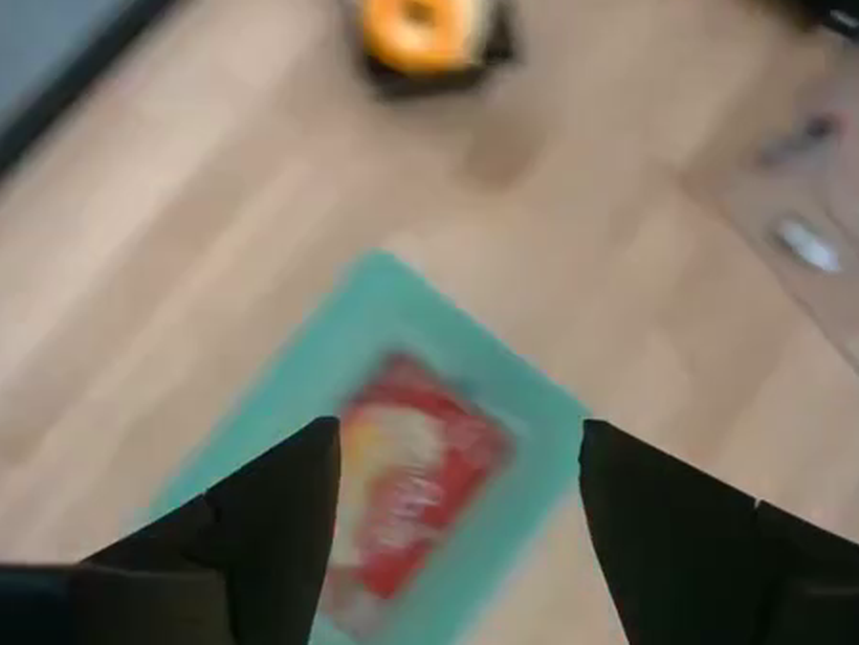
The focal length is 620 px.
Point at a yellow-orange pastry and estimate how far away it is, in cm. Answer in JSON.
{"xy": [423, 22], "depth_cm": 41.4}
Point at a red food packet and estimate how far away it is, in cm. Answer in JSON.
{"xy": [414, 473], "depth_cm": 41.1}
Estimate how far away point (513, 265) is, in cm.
45.8
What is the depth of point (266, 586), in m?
0.068
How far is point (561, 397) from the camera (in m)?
0.444
